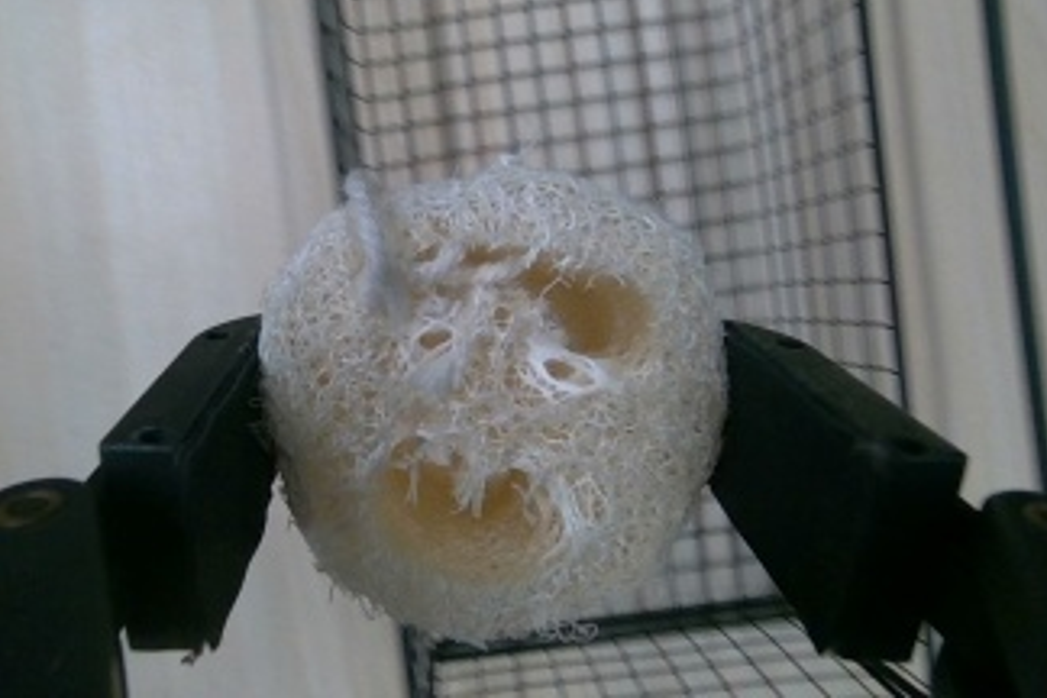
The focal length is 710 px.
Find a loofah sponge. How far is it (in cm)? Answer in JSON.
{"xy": [492, 331], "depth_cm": 7.1}
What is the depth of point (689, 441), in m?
0.075
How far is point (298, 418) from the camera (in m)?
0.074
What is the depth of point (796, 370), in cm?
7.9
